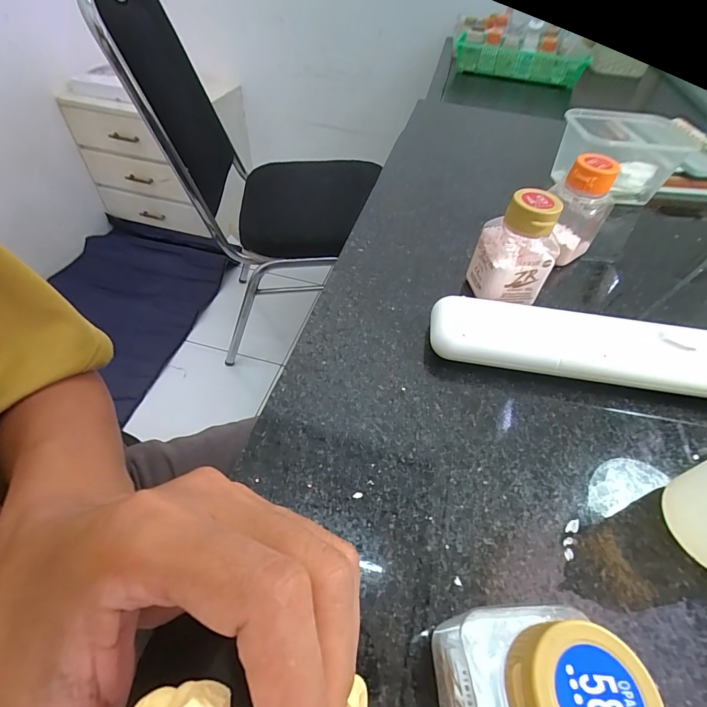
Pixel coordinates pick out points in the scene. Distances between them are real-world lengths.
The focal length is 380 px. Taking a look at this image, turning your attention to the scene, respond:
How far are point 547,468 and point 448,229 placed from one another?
0.719ft

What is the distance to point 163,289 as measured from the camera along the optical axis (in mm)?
1352

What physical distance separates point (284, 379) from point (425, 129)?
0.417m

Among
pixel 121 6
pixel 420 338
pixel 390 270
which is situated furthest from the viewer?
pixel 121 6

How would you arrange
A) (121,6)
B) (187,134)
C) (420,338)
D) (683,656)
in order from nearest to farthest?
(683,656) < (420,338) < (121,6) < (187,134)

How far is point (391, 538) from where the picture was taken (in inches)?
6.72

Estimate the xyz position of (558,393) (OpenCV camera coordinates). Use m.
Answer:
(0.120, 0.024, 0.226)

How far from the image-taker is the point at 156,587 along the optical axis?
0.291 ft

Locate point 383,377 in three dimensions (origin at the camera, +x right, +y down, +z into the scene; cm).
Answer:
(1.7, 1.4, 22.7)

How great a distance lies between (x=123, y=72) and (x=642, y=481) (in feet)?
2.892

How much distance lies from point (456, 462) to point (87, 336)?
26.6 cm

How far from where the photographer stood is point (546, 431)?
0.210m

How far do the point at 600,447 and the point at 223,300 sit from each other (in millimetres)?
1444

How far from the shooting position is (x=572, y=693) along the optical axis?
0.086m

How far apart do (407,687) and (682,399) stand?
212 millimetres

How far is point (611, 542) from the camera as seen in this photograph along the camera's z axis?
0.174 m

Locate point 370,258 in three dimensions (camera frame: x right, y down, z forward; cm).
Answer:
(1.3, -7.4, 29.9)

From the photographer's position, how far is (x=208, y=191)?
1.089m

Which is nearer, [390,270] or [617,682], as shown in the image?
[617,682]

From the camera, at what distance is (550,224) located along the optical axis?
0.225 metres

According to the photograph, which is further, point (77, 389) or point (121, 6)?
point (121, 6)

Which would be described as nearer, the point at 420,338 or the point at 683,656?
the point at 683,656

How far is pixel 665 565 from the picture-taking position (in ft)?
0.554
